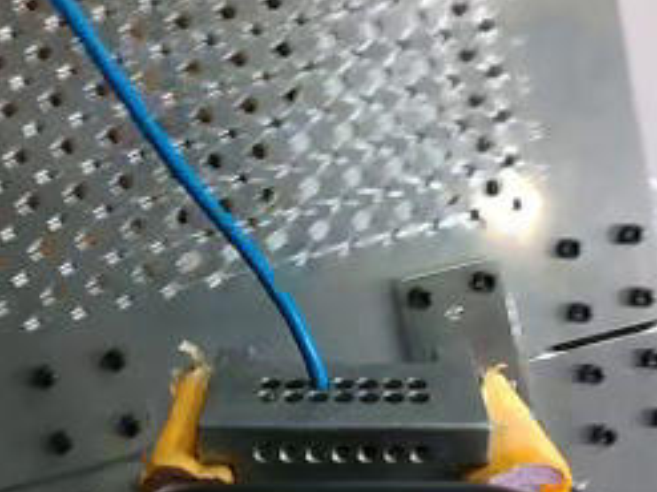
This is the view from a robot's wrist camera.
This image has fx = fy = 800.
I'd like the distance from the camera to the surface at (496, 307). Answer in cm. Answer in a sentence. The image puts the surface at (496, 307) at a depth of 36.2 cm.
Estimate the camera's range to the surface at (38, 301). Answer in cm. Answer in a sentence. The surface at (38, 301) is at a depth of 34.9 cm.
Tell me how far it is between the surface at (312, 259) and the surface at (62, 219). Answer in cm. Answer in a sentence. From the surface at (312, 259) to the surface at (62, 219) it is 11.1 cm.
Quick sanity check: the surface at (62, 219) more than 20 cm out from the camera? yes
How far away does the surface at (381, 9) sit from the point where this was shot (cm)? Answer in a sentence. The camera sees the surface at (381, 9) at a depth of 35.6 cm.
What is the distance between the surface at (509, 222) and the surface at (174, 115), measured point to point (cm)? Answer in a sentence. The segment joining the surface at (509, 222) and the surface at (174, 115) has a length of 15.7 cm.
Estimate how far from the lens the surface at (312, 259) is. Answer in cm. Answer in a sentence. The image puts the surface at (312, 259) at a depth of 35.9 cm.
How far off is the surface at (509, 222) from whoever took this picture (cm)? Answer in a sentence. The distance from the camera to the surface at (509, 222) is 36.7 cm.
